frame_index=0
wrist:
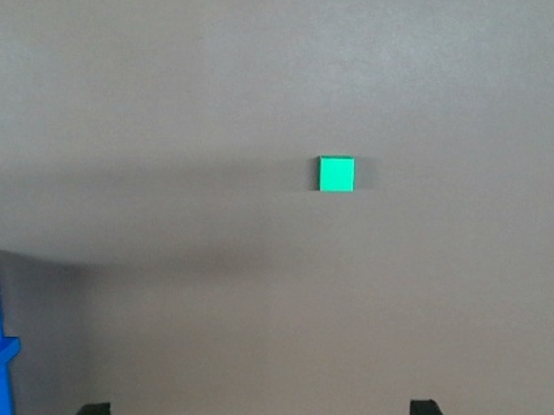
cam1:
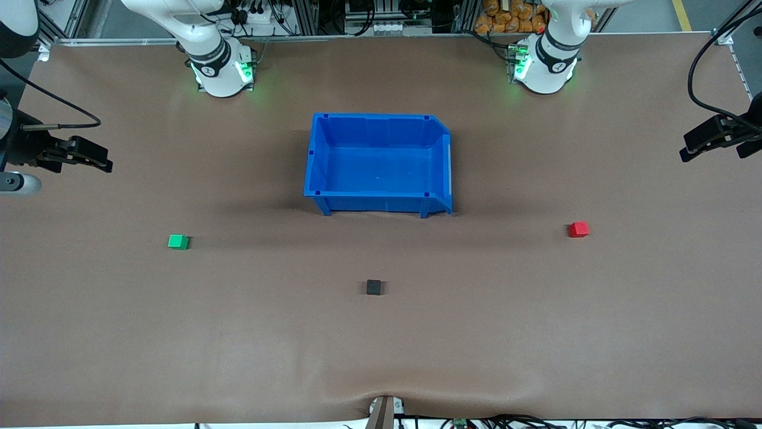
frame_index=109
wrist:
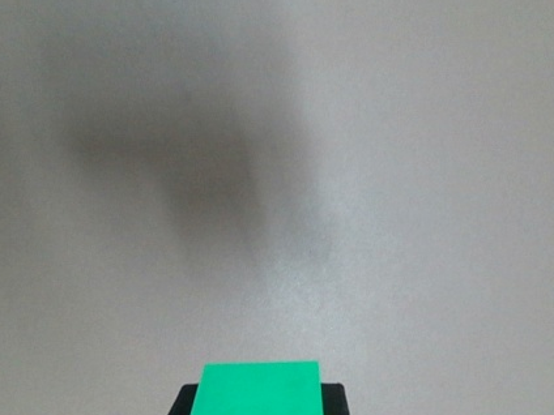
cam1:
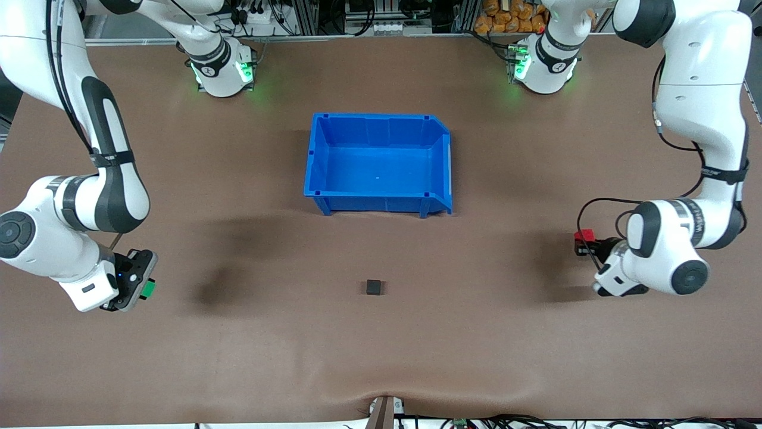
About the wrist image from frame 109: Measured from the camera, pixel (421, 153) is 28.9 centimetres away.
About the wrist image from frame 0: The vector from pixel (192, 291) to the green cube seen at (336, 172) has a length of 22.1 centimetres.
